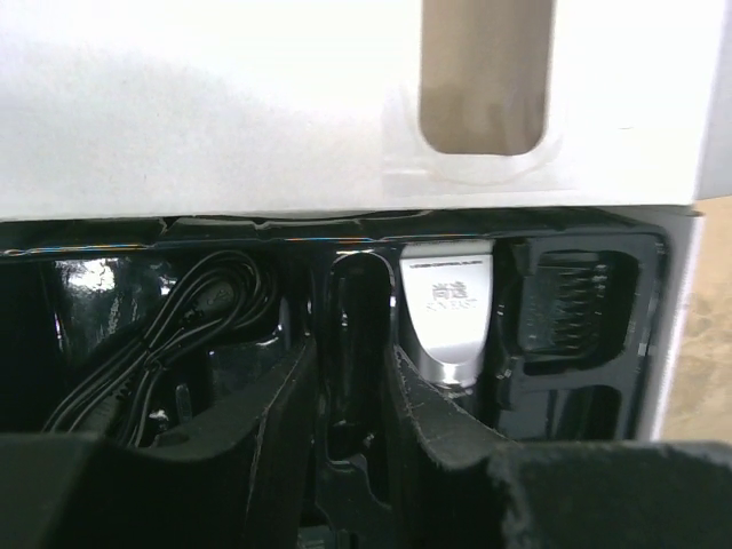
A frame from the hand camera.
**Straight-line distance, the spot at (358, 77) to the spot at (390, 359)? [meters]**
0.081 meters

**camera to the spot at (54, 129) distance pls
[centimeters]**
11.0 centimeters

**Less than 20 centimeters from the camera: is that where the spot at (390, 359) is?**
yes

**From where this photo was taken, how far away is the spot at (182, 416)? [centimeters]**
16.8 centimeters

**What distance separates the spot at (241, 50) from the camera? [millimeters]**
118 millimeters

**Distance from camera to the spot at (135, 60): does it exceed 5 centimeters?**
yes

